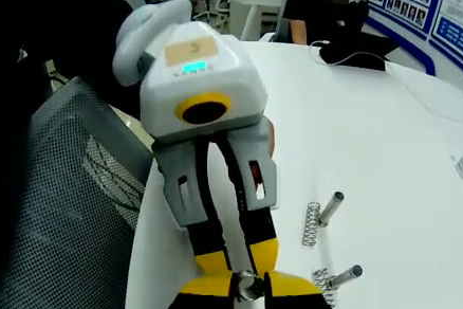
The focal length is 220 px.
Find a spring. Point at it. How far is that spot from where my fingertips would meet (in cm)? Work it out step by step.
Where the fingertips would meet: pixel (257, 269), depth ~ 12.5 cm
Spring: pixel (309, 239), depth ~ 23.7 cm
Ahead = object depth - fingertip depth = 23.7 - 12.5 = 11.2 cm
Right of the fingertips ~ 6.1 cm
Down from the fingertips ~ 1.9 cm
Straight-line distance = sqrt(ahead**2 + right**2 + down**2) = sqrt(11.2**2 + 6.1**2 + 1.9**2) = 12.9 cm
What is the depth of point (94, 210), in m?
0.210
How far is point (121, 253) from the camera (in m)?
0.233
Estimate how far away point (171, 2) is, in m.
0.094
